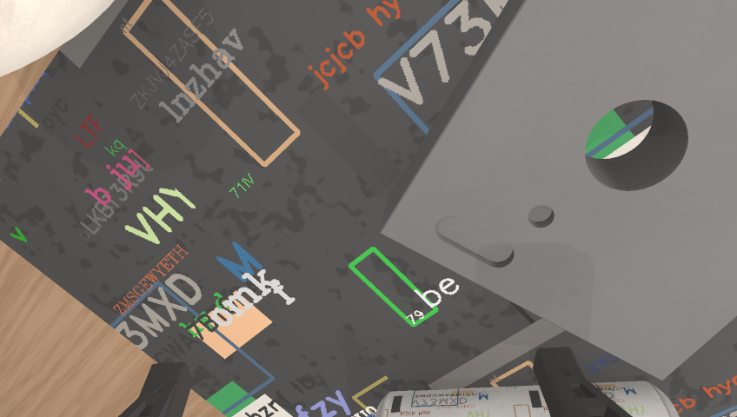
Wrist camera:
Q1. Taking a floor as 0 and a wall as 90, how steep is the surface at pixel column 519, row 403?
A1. approx. 83°

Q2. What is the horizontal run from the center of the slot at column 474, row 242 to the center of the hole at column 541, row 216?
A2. approx. 1.0 in

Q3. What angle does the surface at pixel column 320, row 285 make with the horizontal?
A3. approx. 0°

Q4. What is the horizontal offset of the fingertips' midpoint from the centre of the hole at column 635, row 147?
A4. approx. 3.2 in

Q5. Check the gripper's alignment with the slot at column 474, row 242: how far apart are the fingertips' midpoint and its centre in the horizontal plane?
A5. approx. 1.2 in

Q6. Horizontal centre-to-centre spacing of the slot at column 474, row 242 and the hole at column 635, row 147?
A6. approx. 2.4 in

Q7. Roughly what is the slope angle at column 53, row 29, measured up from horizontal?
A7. approx. 85°

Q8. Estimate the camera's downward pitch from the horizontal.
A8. approx. 63°

